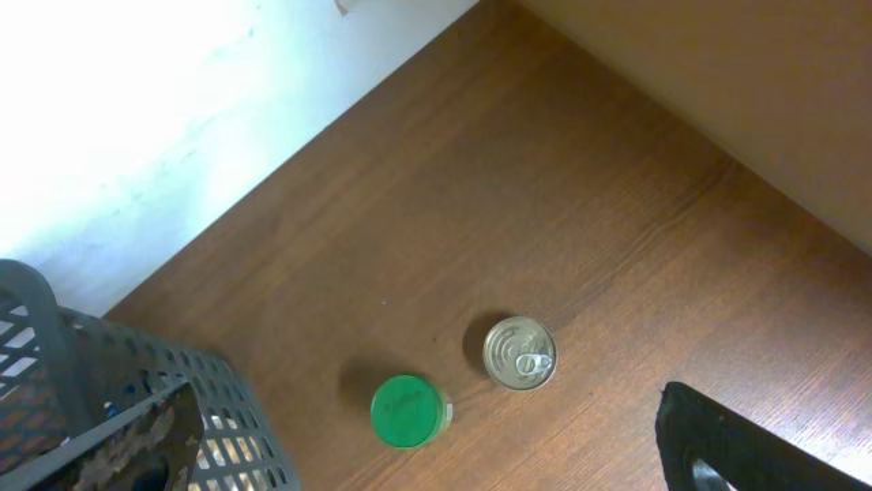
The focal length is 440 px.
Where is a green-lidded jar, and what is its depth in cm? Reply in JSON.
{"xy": [410, 411], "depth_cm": 41.2}
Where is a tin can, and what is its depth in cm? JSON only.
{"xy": [519, 356], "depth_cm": 45.6}
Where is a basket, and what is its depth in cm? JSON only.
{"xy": [86, 367], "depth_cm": 29.5}
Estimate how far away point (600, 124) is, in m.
0.552
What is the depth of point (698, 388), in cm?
44.0
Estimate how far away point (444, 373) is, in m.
0.498
